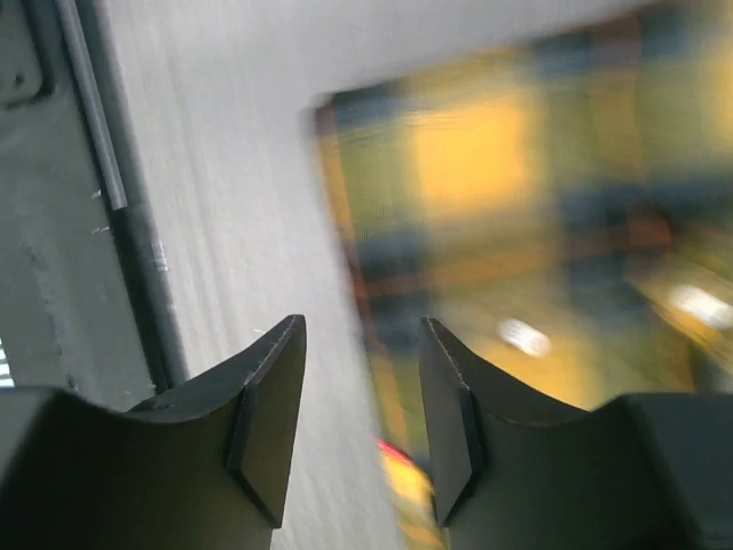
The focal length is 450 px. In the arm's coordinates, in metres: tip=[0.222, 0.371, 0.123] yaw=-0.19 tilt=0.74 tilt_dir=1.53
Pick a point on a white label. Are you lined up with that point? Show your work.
White label: at (515, 332)
Going straight down, the gripper lands at: (379, 295)
Gap right in the picture ~ 0.062 m
Gap up in the picture ~ -0.015 m
Picture right, in the arm's axes = (cos(yaw), sin(yaw)) = (cos(-0.19), sin(-0.19)) = (0.982, -0.189)
Picture up, in the arm's axes = (-sin(yaw), cos(yaw)) = (0.189, 0.982)
Move = gap right * picture right + gap up * picture up = 0.062 * (0.982, -0.189) + (-0.015) * (0.189, 0.982) = (0.058, -0.026) m
Goal = tip + move = (0.222, 0.371) + (0.058, -0.026) = (0.280, 0.345) m
Length of the move = sqrt(0.058**2 + (-0.026)**2) = 0.064 m
Lined up (within 0.02 m)? 0.064 >= 0.02, so no
